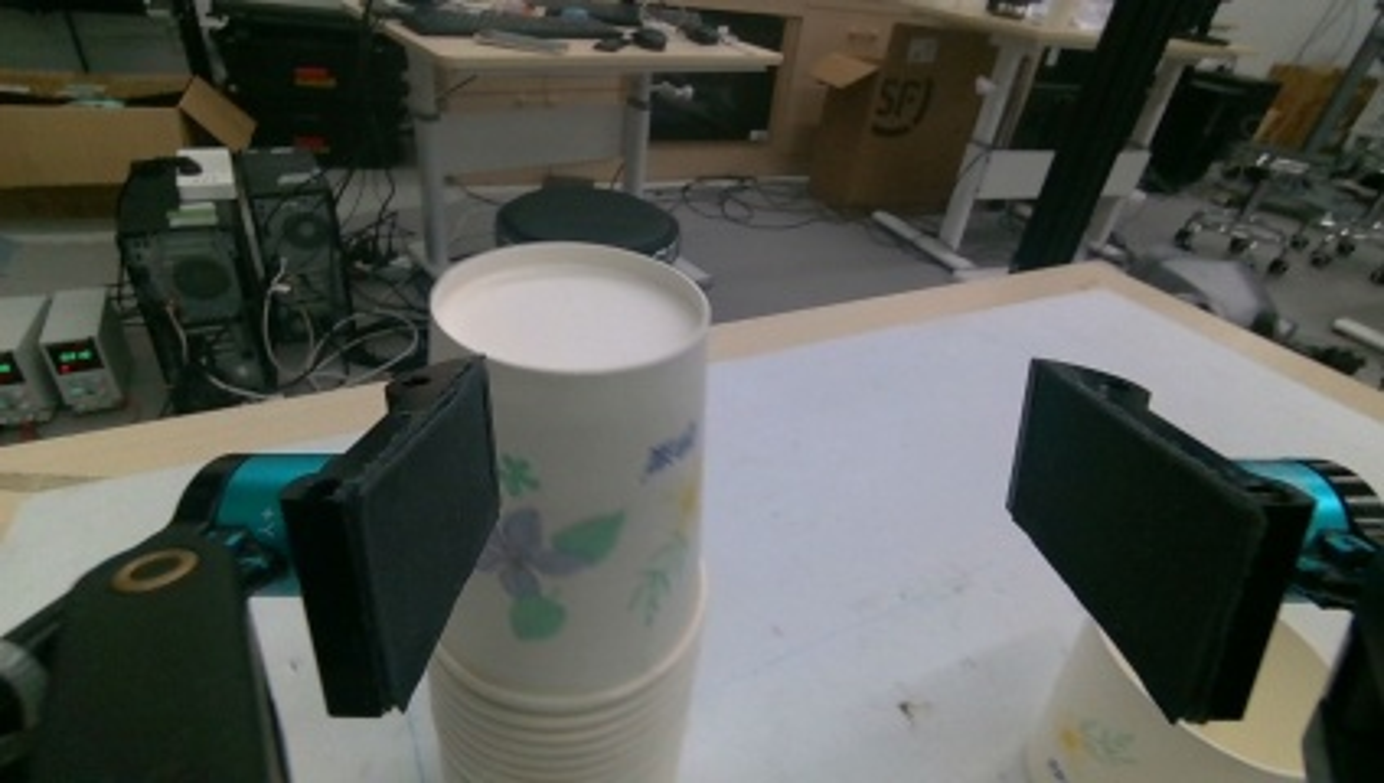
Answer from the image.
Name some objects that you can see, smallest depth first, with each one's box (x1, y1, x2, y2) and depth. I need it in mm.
white floral paper cup: [431, 241, 708, 698], 139 mm
white floral paper cup: [1025, 620, 1329, 783], 214 mm
white desk: [0, 264, 1384, 783], 312 mm
white power supply: [0, 294, 59, 427], 1220 mm
black round stool: [496, 186, 679, 264], 1235 mm
white power supply: [39, 287, 131, 414], 1247 mm
white power supply: [176, 147, 238, 202], 1305 mm
white desk: [382, 23, 780, 274], 1704 mm
cardboard box: [0, 72, 255, 219], 1789 mm
white desk: [904, 0, 1244, 268], 2206 mm
cardboard box: [810, 26, 996, 212], 2567 mm
office chair: [1175, 147, 1312, 277], 2710 mm
cardboard box: [1253, 62, 1377, 150], 4059 mm

